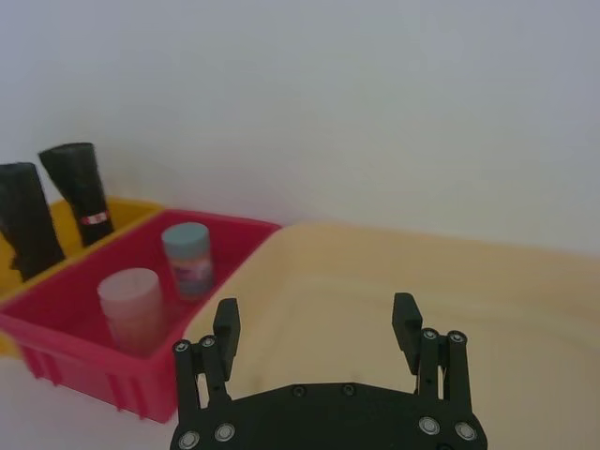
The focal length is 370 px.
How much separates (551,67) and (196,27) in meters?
0.346

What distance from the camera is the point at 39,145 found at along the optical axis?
55.5cm

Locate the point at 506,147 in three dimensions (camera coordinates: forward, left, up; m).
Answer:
(0.337, -0.189, 0.071)

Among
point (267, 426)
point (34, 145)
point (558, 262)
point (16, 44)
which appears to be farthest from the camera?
point (34, 145)

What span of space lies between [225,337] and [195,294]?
0.277 meters

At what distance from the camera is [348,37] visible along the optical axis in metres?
0.349

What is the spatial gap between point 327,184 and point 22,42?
0.447 m

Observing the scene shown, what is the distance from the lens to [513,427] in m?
0.270

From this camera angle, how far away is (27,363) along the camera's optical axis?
30.9cm

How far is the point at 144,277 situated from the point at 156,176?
0.716ft

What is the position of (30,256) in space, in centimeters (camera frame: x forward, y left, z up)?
(39.2, 29.1, -3.4)

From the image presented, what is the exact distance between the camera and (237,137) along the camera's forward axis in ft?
1.432

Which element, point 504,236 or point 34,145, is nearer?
point 504,236

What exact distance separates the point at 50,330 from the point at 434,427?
302 mm

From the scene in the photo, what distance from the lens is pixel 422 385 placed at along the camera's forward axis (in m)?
0.131

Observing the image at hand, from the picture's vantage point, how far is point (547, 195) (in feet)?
1.113

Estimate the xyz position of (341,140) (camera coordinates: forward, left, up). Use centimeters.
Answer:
(39.5, -4.3, 9.1)

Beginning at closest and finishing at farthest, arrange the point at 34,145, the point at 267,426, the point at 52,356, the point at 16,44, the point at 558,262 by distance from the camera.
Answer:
the point at 267,426 < the point at 52,356 < the point at 558,262 < the point at 16,44 < the point at 34,145

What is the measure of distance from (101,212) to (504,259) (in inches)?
18.54

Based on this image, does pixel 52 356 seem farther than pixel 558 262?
No

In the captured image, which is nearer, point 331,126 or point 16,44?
point 331,126

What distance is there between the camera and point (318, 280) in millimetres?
442

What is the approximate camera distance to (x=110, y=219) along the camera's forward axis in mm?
481
